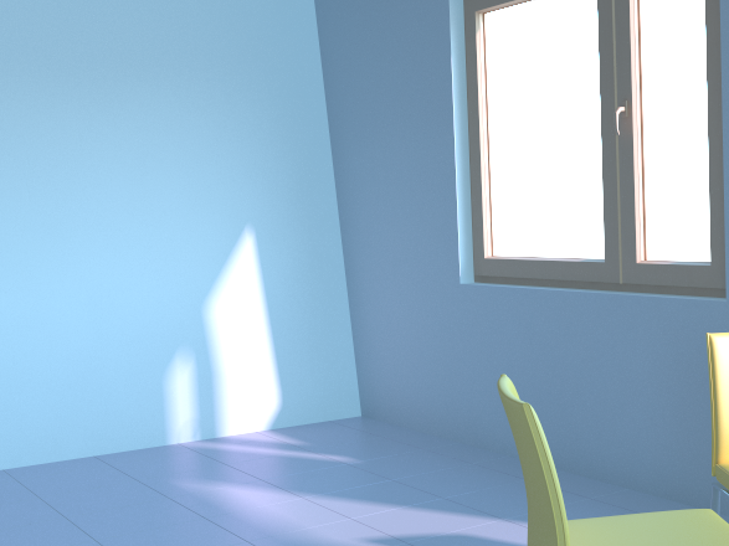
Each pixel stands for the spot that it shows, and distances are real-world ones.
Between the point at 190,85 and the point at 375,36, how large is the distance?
918 millimetres

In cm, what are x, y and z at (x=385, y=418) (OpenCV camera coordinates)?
(10, 72, 541)

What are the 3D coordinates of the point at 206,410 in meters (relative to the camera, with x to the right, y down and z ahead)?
(-0.74, 0.65, 5.23)

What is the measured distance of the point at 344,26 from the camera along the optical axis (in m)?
5.48

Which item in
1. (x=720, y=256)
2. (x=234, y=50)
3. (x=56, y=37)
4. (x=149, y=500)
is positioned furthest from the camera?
(x=234, y=50)

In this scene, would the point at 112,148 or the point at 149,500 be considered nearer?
the point at 149,500

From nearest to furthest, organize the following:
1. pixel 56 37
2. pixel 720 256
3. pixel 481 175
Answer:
pixel 720 256 < pixel 481 175 < pixel 56 37

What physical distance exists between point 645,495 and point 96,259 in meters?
2.63

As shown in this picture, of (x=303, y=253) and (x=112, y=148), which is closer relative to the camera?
(x=112, y=148)

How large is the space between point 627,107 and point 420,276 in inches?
57.5

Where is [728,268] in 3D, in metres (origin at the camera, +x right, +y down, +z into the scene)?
(1.17, -0.01, 3.50)

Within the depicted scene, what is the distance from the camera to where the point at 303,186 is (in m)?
5.58

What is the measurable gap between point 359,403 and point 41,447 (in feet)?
5.16

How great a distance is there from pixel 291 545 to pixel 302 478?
0.87 meters

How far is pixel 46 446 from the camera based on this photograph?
4.89 meters

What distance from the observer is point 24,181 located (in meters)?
4.89

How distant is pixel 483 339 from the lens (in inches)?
184

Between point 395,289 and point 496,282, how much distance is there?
696mm

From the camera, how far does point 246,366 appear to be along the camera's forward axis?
17.5 ft

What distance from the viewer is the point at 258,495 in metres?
4.15

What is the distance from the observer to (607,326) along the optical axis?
4002 millimetres

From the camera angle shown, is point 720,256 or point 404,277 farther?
point 404,277

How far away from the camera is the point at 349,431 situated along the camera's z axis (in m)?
5.25
